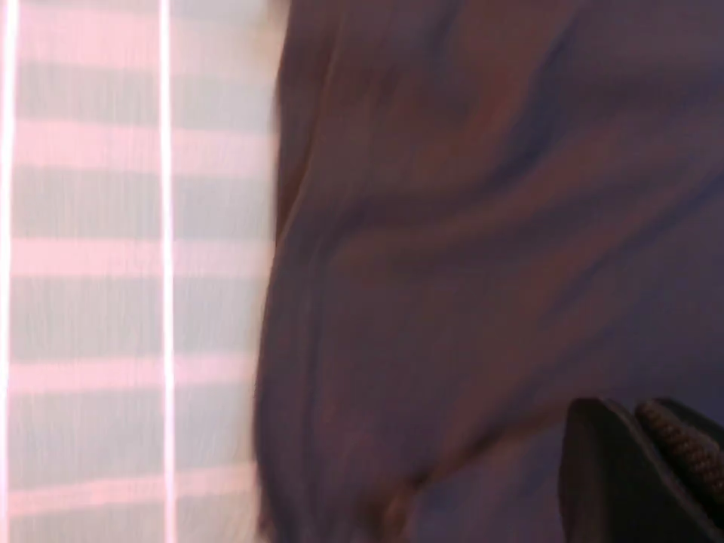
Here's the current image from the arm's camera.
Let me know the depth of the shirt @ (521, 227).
Roughly 25.3 centimeters from the viewpoint.

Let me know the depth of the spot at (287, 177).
Roughly 22.7 centimeters from the viewpoint.

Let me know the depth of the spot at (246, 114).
Roughly 22.8 centimeters from the viewpoint.

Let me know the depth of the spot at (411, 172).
Roughly 23.5 centimeters from the viewpoint.

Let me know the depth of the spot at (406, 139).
Roughly 23.7 centimeters from the viewpoint.

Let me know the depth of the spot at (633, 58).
Roughly 26.9 centimeters from the viewpoint.

